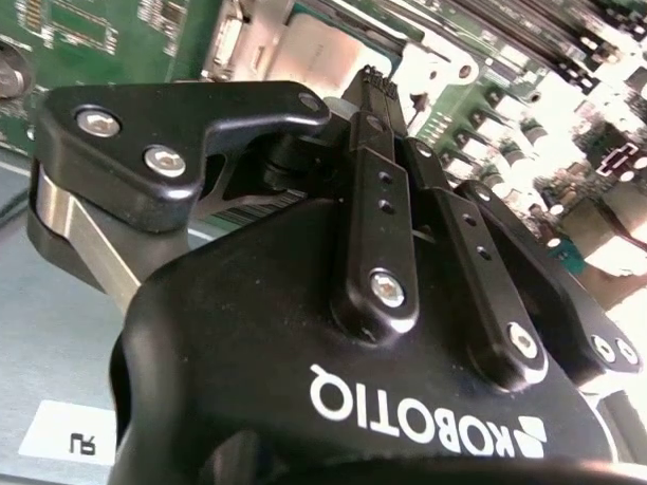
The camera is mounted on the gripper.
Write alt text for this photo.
A black robotic gripper reaches over a green circuit board inside what looks like a computer or server.
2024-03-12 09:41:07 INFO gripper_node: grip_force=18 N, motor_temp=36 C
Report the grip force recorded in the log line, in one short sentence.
The log line records a grip force of 18 N.
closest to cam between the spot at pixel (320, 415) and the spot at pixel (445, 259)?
the spot at pixel (320, 415)
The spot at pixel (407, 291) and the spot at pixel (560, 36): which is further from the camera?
the spot at pixel (560, 36)
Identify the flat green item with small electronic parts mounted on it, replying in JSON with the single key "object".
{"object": "circuit board"}
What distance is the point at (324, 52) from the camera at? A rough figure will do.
142 millimetres
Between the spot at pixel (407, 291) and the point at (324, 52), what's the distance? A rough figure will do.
97 millimetres
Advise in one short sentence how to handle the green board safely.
Ground yourself against static, make sure the power is off, and hold the board only by its edges.
